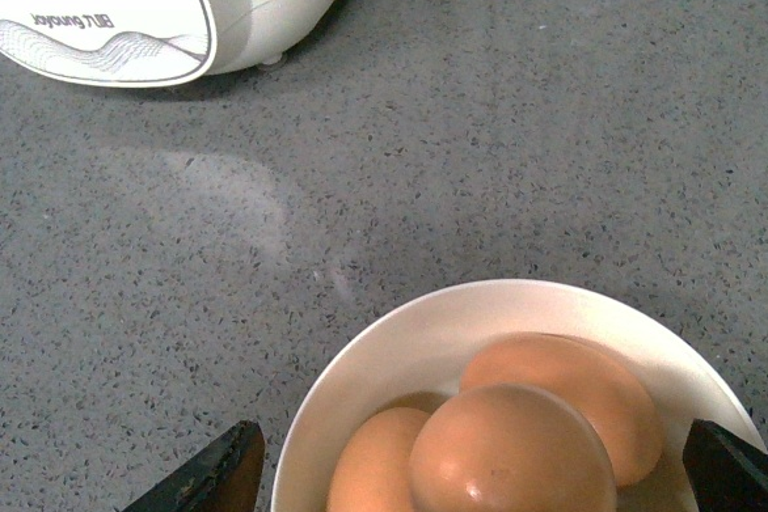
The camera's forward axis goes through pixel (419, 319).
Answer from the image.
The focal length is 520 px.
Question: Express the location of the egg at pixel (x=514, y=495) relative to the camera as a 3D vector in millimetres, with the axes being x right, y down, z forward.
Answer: (16, 30, 87)

